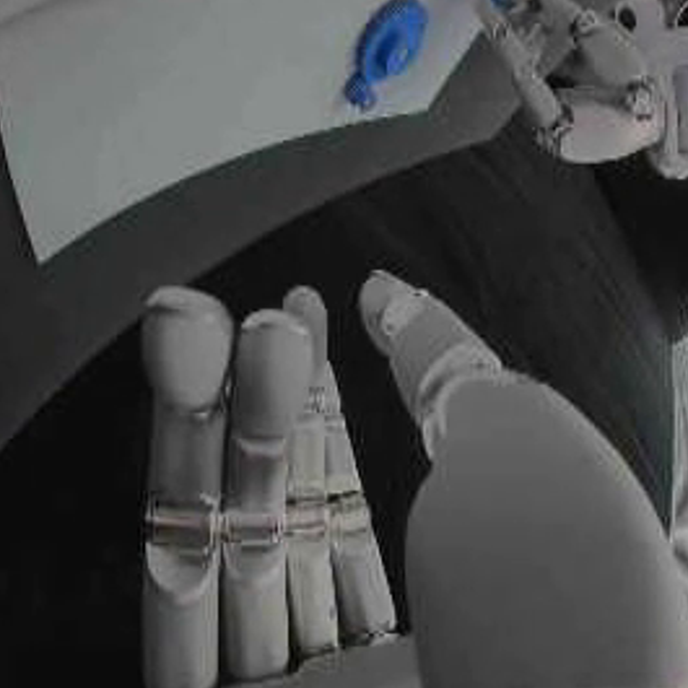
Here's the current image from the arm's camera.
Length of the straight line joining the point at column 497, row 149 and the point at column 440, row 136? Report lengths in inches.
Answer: 42 inches
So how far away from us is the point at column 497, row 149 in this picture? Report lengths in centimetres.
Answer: 139 centimetres
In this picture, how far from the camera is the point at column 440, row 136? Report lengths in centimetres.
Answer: 54 centimetres
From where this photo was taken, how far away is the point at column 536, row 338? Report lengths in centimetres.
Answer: 111 centimetres
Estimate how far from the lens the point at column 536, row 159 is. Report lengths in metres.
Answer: 1.53 metres
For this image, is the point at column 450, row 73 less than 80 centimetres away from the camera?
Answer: Yes
